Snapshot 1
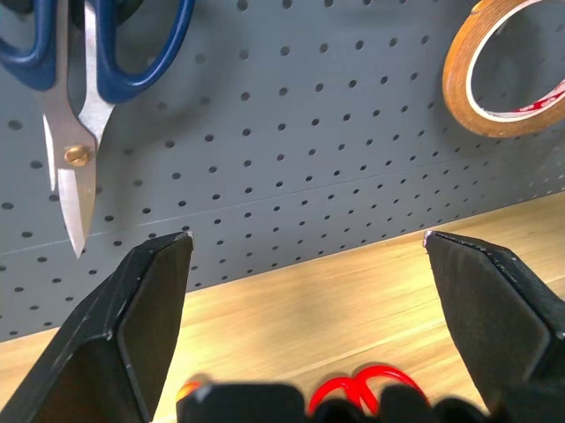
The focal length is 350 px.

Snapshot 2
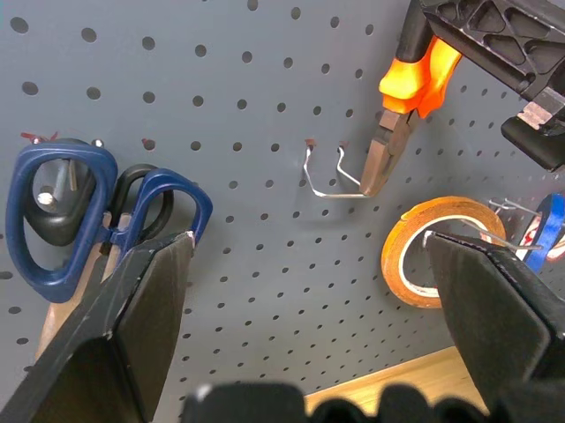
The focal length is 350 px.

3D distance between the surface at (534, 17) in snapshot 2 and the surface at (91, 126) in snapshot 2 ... 18.5 cm
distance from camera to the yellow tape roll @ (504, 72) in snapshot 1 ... 26.0 cm
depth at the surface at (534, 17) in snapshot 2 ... 11.1 cm
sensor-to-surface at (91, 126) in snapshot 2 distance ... 16.8 cm
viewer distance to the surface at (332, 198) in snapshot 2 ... 25.6 cm
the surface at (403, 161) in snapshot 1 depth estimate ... 29.7 cm
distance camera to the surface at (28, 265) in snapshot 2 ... 15.8 cm
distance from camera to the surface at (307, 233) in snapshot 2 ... 26.1 cm
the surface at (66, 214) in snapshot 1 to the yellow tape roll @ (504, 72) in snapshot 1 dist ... 31.3 cm
